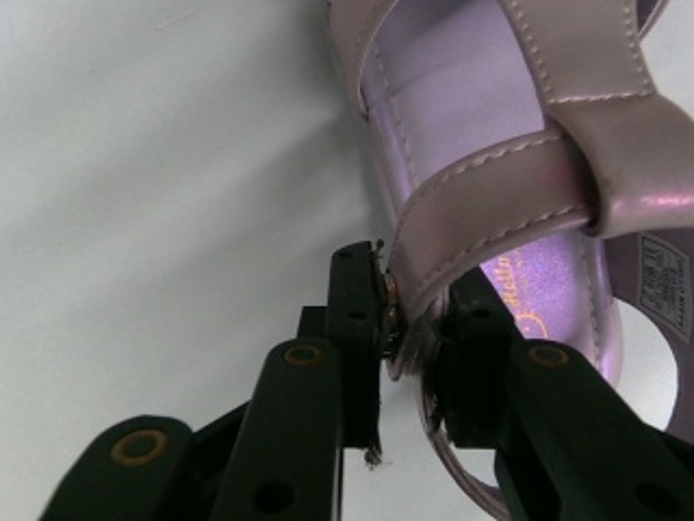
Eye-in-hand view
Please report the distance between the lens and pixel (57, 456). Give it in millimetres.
143
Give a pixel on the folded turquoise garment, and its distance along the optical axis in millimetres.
Not visible.
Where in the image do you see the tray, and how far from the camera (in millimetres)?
No tray visible.
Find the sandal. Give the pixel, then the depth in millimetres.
(508, 218), 68 millimetres
